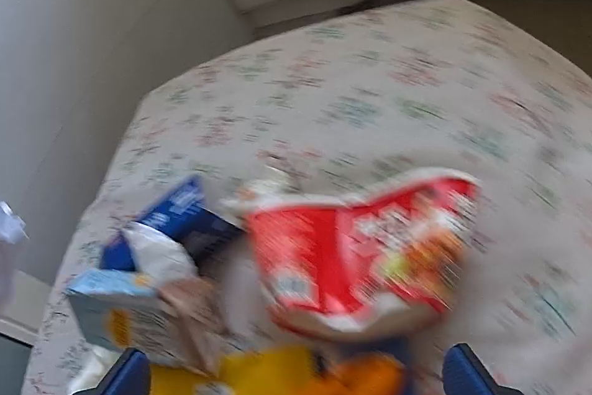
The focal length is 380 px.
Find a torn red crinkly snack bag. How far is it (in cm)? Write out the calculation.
Pixel: (368, 264)
Edge pixels: (262, 279), (469, 240)
Apparent size = √((469 − 262)² + (279 − 240)²) = 211 px
Real size ≈ 11.0 cm
Depth = focal length × real size ÷ apparent size = 380 × 11.0 ÷ 211 = 19.8 cm
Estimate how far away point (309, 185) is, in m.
0.289
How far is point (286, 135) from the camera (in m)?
0.317
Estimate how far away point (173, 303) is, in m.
0.201
